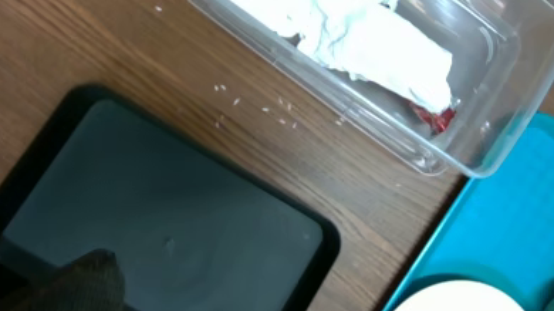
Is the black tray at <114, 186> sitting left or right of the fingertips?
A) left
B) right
A
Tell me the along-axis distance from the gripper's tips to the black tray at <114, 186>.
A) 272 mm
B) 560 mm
A
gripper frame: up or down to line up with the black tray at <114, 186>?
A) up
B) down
B
